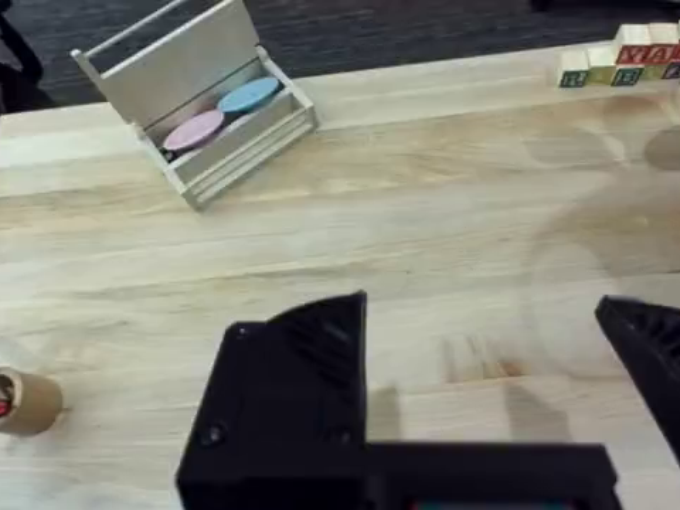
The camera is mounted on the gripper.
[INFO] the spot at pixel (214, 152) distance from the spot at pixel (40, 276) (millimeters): 248
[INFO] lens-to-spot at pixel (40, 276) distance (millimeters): 619
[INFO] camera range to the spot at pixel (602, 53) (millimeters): 593
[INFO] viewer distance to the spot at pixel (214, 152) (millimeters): 614
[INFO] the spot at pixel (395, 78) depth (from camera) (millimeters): 662
